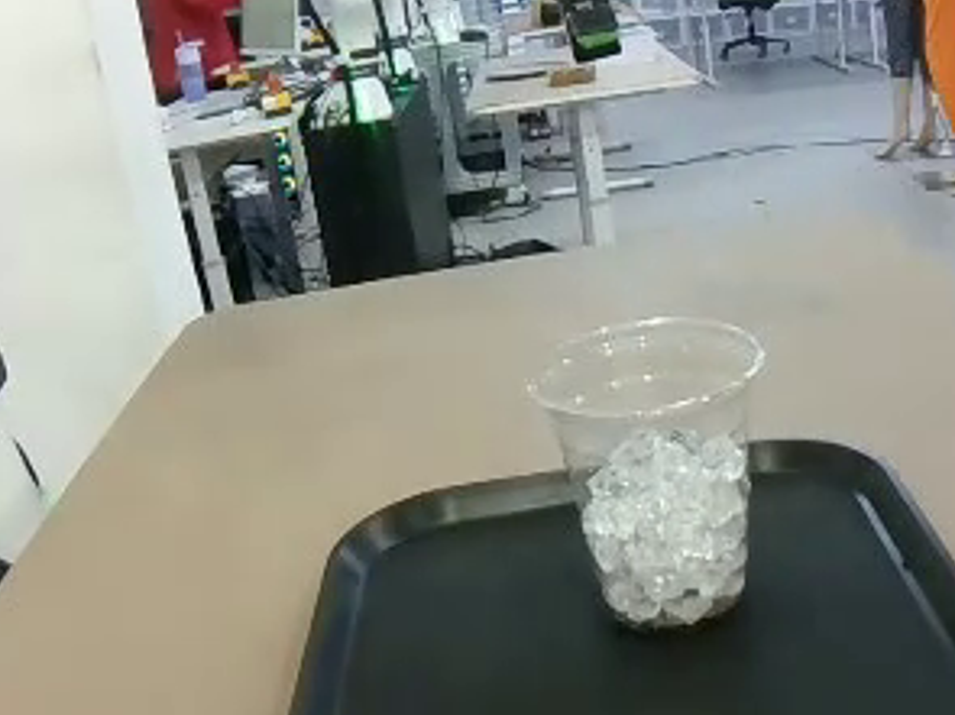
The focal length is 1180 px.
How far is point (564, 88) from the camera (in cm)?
288.7
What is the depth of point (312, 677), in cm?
43.8
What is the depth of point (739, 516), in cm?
43.8
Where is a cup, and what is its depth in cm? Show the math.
Position in the image: (655, 473)
Edges: (645, 321), (645, 626)
Span in the image = 626 - 321 = 305 px
Physical span: about 11.6 cm
Distance = focal length * physical span / span in the image = 1180 * 11.6 / 305 = 44.9 cm
